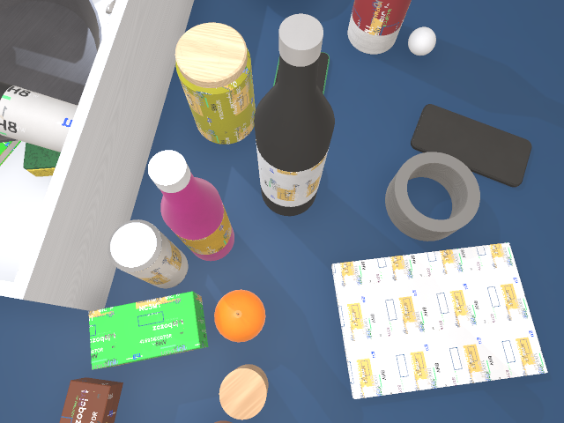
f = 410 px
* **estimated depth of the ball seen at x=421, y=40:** 60.0 centimetres
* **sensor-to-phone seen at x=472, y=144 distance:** 57.9 centimetres
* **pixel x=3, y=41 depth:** 55.5 centimetres
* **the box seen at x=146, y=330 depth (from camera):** 45.1 centimetres
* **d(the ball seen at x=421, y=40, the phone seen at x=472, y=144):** 16.9 centimetres
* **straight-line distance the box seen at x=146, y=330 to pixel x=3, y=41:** 43.7 centimetres
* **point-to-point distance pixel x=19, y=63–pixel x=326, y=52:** 42.8 centimetres
